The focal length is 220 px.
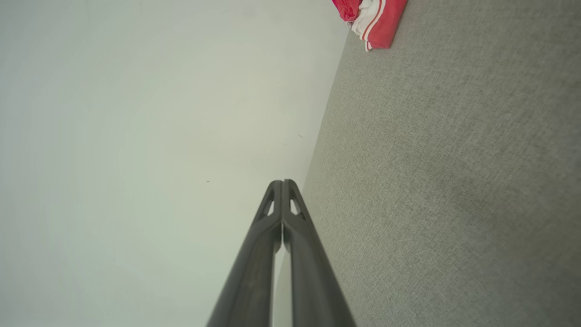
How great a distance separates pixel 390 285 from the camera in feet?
0.630

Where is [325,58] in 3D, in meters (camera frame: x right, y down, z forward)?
(0.085, -0.291, 0.531)

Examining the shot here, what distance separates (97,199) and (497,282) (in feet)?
2.880

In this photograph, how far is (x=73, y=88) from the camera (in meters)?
0.509

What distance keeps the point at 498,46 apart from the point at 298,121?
1.597 feet

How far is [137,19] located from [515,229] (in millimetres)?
675

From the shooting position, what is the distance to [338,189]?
31.1 centimetres

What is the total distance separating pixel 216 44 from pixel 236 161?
0.290 metres

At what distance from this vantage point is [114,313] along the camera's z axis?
86.2cm

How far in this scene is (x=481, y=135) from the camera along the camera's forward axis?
0.443 ft

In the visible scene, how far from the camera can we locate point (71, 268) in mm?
721

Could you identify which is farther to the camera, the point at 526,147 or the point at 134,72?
the point at 134,72

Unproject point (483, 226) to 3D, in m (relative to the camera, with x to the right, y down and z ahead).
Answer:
(0.114, 0.027, 0.129)

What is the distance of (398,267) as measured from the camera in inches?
7.33

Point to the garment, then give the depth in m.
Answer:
(376,21), 0.241 m

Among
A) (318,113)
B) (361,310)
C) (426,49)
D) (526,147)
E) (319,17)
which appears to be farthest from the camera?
(318,113)

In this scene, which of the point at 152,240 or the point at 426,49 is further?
the point at 152,240

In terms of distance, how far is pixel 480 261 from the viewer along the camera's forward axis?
0.128m
